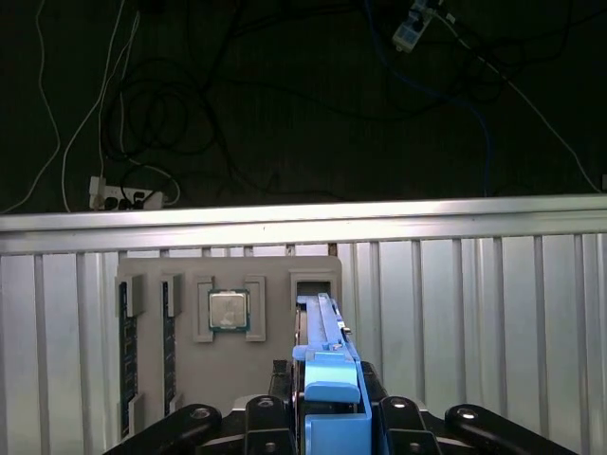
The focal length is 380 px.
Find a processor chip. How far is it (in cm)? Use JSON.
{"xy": [229, 305], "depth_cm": 33.6}
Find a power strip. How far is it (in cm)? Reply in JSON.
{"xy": [106, 198], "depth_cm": 115.9}
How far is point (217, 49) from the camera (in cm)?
117.3
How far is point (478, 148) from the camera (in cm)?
120.0
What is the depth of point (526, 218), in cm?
35.9
